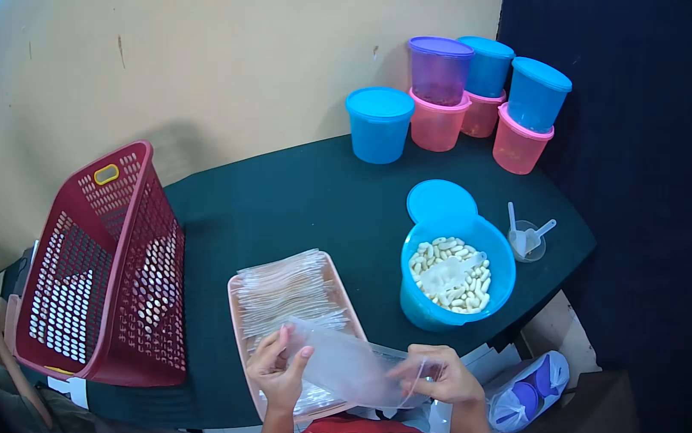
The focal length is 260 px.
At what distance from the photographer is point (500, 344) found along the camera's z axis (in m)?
1.096

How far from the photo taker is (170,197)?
2.404 ft

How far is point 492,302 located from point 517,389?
631 mm

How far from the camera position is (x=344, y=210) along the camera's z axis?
29.00 inches

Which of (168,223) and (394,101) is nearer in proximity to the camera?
(168,223)

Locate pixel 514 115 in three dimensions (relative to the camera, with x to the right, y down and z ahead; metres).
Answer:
(0.531, -0.308, 0.658)

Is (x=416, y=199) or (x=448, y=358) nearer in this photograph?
(x=448, y=358)

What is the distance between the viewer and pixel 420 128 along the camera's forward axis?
848mm

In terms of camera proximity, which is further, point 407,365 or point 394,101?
point 394,101

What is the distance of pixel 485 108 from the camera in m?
0.984

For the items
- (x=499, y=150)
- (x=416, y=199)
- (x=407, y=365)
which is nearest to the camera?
(x=407, y=365)

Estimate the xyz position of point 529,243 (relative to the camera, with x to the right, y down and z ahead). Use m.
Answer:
(0.503, 0.081, 0.595)

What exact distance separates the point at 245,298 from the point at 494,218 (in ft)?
2.174

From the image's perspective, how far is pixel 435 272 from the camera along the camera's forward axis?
482 mm

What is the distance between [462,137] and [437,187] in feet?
1.060

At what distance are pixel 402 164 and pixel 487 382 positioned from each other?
1032 mm

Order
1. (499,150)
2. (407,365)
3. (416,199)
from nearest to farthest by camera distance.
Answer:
1. (407,365)
2. (416,199)
3. (499,150)

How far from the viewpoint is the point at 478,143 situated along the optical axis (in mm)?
874

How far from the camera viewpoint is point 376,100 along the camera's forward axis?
710 mm

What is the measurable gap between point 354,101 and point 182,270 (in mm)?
674

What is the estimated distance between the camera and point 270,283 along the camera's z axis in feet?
1.558

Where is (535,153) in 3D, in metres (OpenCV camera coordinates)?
(0.682, -0.214, 0.745)

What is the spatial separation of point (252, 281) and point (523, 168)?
0.889 metres
